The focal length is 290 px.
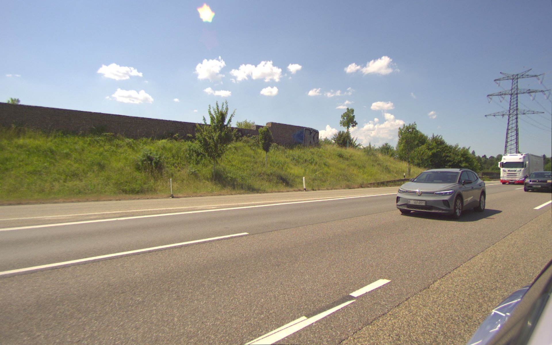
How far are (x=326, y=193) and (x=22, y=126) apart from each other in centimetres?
2098

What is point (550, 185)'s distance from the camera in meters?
21.5

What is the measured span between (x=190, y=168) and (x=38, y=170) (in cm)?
926

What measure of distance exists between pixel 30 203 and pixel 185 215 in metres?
8.51

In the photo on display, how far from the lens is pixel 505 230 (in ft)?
23.7

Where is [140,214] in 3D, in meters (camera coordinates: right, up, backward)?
(-4.38, -1.43, -9.45)

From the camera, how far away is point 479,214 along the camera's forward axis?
381 inches

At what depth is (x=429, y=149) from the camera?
52542 millimetres

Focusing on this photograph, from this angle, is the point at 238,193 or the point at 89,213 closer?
the point at 89,213

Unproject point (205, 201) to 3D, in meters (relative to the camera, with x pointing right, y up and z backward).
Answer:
(-3.21, -1.49, -13.77)

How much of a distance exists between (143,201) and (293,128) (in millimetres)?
22892

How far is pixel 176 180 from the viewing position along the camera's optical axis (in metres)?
20.4

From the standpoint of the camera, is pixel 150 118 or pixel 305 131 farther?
pixel 305 131

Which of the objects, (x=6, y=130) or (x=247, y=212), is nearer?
(x=247, y=212)

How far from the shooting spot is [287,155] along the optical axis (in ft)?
98.1

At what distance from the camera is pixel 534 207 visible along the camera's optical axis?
38.8ft

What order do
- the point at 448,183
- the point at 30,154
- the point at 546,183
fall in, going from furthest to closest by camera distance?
the point at 546,183 → the point at 30,154 → the point at 448,183

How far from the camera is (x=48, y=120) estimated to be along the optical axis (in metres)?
20.6

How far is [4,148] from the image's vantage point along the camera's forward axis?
57.9 ft

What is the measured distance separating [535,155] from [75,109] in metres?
51.9

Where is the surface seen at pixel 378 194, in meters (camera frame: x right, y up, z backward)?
(6.55, -1.51, -17.61)

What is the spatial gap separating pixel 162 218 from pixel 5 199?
9867 millimetres

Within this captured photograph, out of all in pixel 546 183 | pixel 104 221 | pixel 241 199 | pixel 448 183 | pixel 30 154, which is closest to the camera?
pixel 104 221
